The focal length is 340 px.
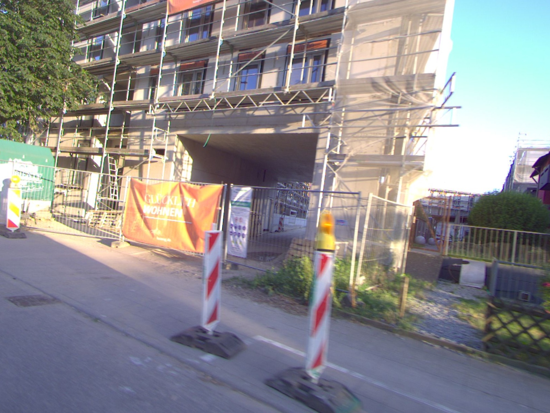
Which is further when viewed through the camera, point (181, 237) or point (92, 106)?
point (92, 106)

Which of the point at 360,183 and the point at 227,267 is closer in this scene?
the point at 227,267

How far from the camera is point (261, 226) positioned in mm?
22682

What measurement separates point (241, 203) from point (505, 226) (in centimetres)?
899

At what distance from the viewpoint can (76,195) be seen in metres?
18.3

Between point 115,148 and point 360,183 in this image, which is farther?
point 115,148

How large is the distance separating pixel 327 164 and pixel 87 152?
485 inches

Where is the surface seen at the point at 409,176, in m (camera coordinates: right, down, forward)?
(3.38, -0.74, 8.55)

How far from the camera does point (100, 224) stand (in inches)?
564

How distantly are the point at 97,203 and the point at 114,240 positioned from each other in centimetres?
513

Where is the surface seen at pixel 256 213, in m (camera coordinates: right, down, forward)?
(-1.18, 0.43, 21.09)

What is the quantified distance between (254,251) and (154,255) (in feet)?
18.4

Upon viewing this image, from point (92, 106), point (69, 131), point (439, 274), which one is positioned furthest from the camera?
point (69, 131)

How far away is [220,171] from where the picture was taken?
17.0 m

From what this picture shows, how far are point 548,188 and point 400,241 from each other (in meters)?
24.5

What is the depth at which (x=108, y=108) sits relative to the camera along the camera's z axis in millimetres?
15990

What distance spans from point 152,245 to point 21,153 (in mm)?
5957

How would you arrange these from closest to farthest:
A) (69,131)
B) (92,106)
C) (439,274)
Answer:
(439,274), (92,106), (69,131)

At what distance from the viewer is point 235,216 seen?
8.13 metres

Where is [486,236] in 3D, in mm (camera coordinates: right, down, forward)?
(7301, 988, 11606)

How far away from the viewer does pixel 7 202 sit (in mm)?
9020

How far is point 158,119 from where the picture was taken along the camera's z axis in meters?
15.2

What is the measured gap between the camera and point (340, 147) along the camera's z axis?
10407mm
